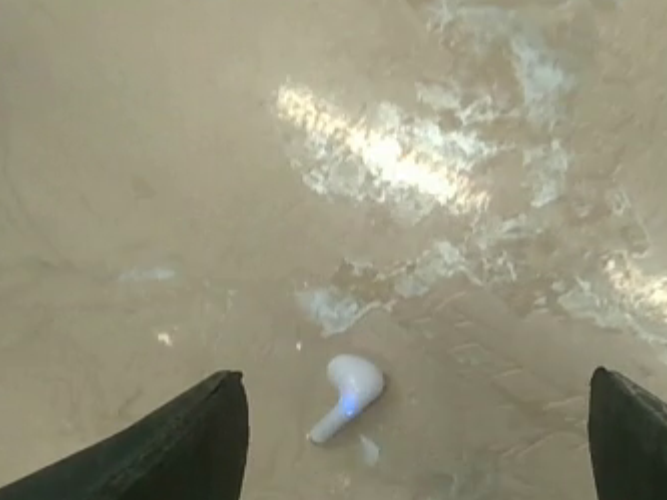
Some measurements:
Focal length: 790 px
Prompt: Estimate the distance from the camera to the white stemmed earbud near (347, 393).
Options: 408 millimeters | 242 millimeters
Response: 242 millimeters

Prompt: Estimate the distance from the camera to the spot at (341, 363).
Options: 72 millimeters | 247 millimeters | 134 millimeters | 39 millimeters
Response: 247 millimeters

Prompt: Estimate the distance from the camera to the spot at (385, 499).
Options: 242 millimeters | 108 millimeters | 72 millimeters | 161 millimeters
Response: 242 millimeters

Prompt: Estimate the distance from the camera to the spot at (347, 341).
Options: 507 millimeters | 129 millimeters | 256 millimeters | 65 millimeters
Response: 256 millimeters

